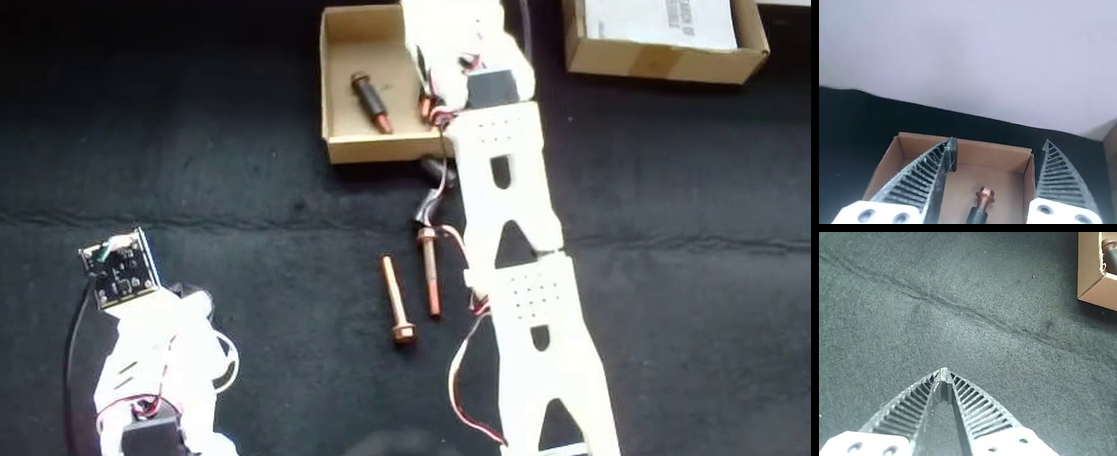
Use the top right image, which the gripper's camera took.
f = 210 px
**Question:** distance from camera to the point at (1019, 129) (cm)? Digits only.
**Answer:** 29.5

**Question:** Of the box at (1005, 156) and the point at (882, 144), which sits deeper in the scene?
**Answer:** point at (882, 144)

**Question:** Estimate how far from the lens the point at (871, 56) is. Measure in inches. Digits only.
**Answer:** 11.5

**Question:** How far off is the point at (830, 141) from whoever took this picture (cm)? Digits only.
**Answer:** 28.8

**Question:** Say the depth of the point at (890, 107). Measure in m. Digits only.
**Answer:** 0.327

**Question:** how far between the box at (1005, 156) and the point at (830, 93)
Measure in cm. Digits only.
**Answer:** 30.0

